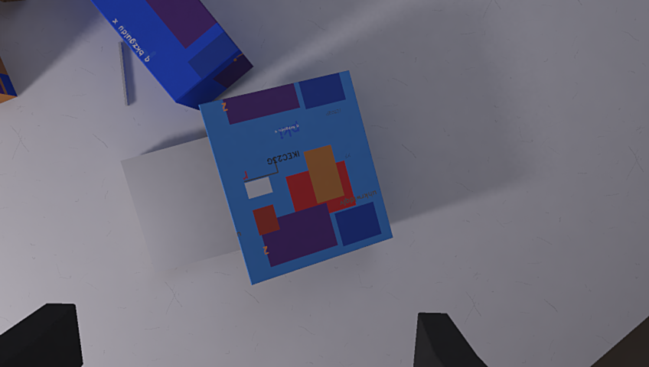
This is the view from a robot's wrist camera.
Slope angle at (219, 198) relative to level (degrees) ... 0
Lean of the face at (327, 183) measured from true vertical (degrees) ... 76
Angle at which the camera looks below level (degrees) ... 86
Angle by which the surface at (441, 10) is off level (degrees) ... 0
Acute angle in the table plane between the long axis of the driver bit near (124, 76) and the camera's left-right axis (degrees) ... 86
